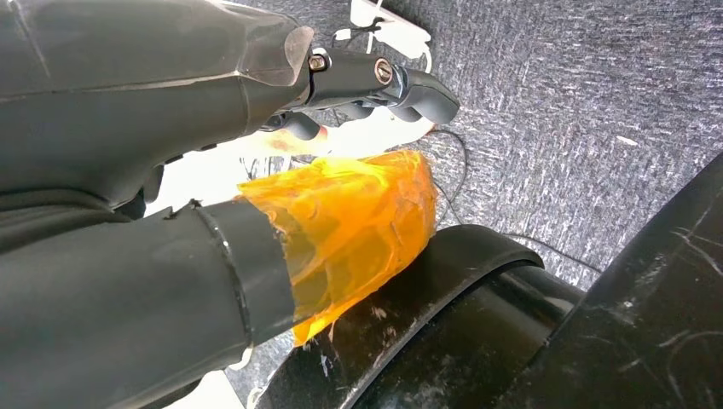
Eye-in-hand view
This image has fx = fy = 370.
Say the depth of pixel x=598, y=72.
Estimated at 46.0 cm.
Looking at this photo, what's the depth of pixel x=642, y=39?
Estimated at 42.8 cm.
Does pixel x=535, y=300 lie farther from the camera than pixel x=591, y=216? Reply YES or NO.
NO
What's the distance between pixel x=634, y=112 and pixel x=598, y=72?
That's roughly 6.8 cm.
What's the depth to pixel x=630, y=174?
44.1 cm from the camera.
Determine whether pixel x=471, y=135 is positioned farther from the camera than pixel x=634, y=112. Reply YES or NO.
YES
